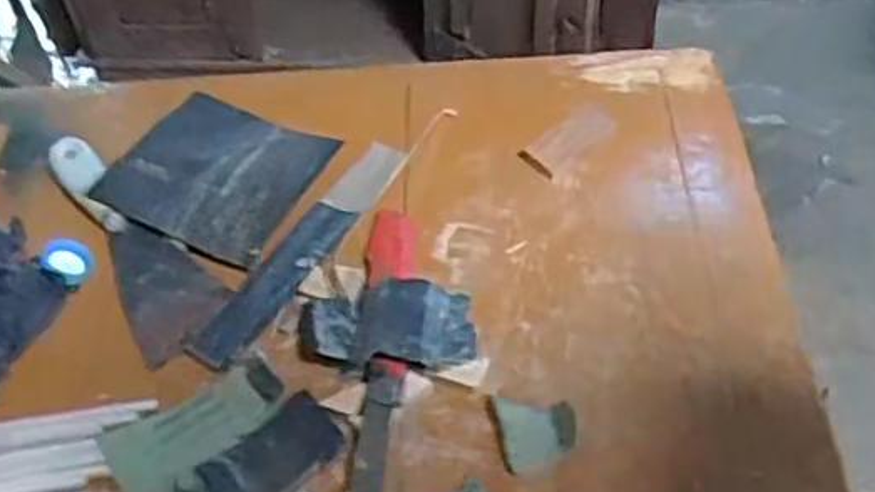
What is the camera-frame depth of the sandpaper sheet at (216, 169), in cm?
71.9
